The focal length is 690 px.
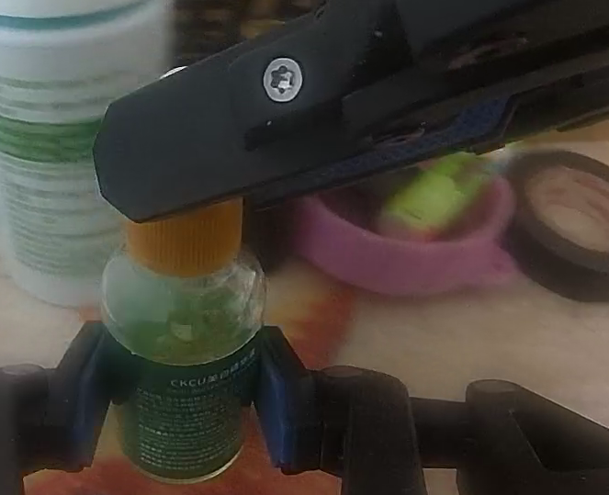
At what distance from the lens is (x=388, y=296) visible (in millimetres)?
204

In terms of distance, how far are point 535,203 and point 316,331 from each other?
0.306 ft

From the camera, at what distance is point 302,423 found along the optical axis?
0.334ft

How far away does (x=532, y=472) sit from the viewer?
0.077m

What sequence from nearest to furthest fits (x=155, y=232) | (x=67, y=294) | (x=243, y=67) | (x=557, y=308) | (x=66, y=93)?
(x=243, y=67) < (x=155, y=232) < (x=66, y=93) < (x=67, y=294) < (x=557, y=308)

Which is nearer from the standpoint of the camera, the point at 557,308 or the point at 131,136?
the point at 131,136

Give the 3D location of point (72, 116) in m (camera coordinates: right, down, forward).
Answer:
(-0.049, -0.028, 0.138)

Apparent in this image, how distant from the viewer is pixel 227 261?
10.6 centimetres

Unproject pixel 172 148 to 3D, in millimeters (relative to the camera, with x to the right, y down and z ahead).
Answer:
(-17, -13, 87)

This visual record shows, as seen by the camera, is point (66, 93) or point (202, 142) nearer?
point (202, 142)

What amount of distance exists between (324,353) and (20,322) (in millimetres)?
84

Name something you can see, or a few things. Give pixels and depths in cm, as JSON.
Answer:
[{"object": "tape roll", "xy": [587, 227], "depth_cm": 22.9}, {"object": "big bottle", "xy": [59, 89], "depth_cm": 13.2}, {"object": "small bottle", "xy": [183, 355], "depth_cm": 11.0}, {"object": "bowl", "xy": [403, 250], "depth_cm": 18.6}]

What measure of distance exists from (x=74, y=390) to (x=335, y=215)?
10.4cm

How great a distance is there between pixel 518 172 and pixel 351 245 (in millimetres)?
84

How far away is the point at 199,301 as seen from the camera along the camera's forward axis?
10.6 centimetres

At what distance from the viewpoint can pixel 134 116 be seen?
0.088 m

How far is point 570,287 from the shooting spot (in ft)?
0.693

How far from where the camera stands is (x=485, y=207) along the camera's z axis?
208mm
